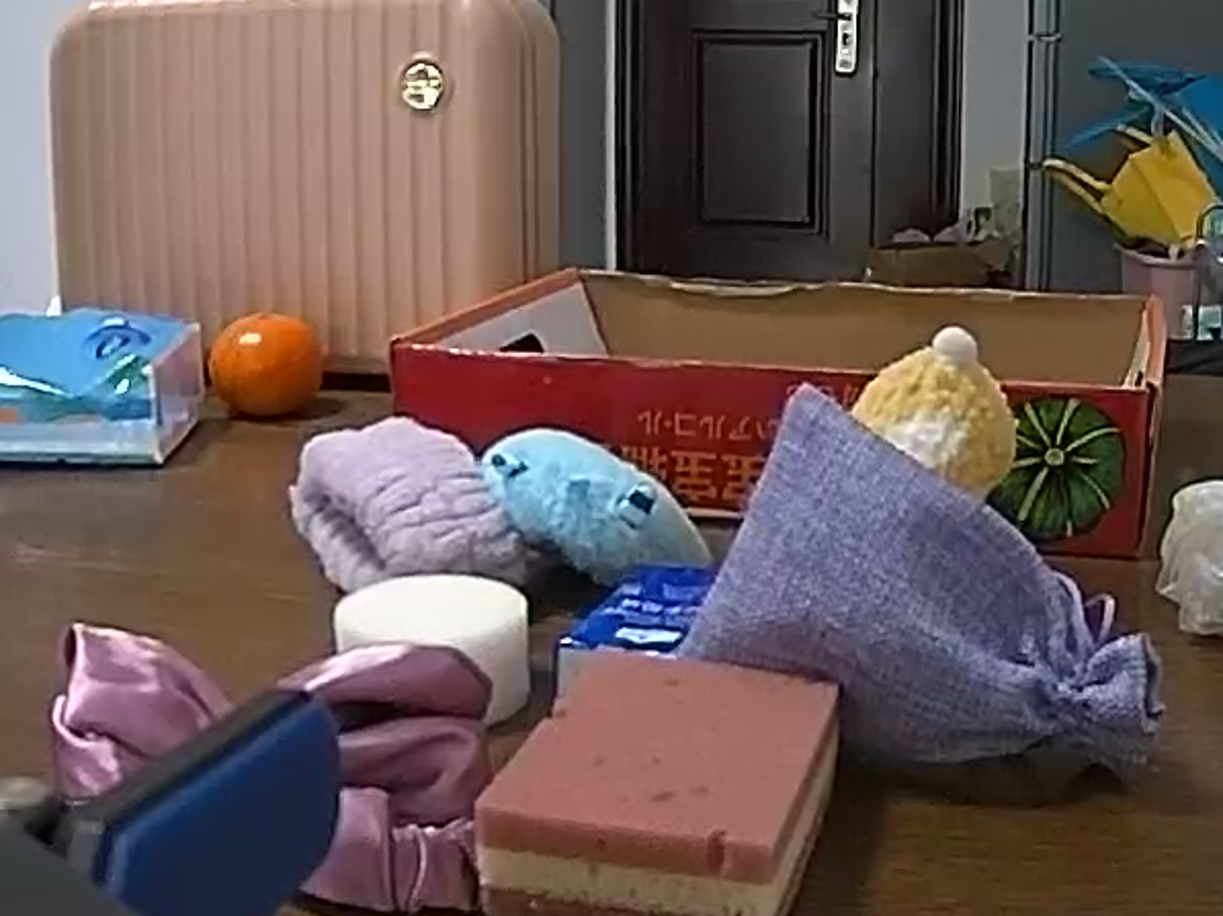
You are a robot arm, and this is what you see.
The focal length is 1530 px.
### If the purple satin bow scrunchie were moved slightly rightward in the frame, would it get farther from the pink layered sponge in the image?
No

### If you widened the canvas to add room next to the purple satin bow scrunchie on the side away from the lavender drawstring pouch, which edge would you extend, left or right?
Left

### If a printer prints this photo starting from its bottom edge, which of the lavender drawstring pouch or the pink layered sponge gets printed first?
The pink layered sponge

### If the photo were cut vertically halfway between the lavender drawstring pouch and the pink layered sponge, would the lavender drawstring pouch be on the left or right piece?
Right

